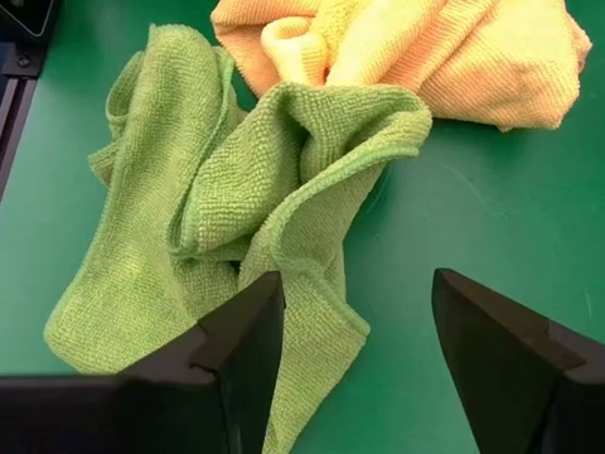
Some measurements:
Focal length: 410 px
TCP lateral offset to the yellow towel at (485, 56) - right: 3 inches
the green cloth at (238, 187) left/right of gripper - left
